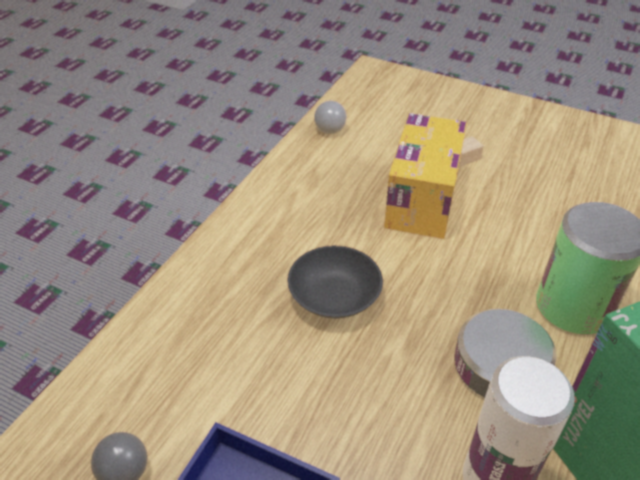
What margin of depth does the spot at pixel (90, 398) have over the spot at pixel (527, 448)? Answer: Seen from the camera, the spot at pixel (90, 398) lies further off than the spot at pixel (527, 448) by about 5.6 inches.
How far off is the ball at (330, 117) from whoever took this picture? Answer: Relative to the camera, the ball at (330, 117) sits at a depth of 32.7 inches.
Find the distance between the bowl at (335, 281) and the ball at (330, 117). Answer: The Euclidean distance from the bowl at (335, 281) to the ball at (330, 117) measures 10.0 inches.
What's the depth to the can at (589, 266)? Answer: The distance between the lens and the can at (589, 266) is 22.2 inches.
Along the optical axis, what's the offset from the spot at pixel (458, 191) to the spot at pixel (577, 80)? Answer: Relative to the camera, the spot at pixel (577, 80) is deeper than the spot at pixel (458, 191) by 52.8 inches.
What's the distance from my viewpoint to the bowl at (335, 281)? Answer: The range from the camera to the bowl at (335, 281) is 26.4 inches.
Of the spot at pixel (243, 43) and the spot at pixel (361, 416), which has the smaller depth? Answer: Out of the spot at pixel (243, 43) and the spot at pixel (361, 416), closest to the camera is the spot at pixel (361, 416).
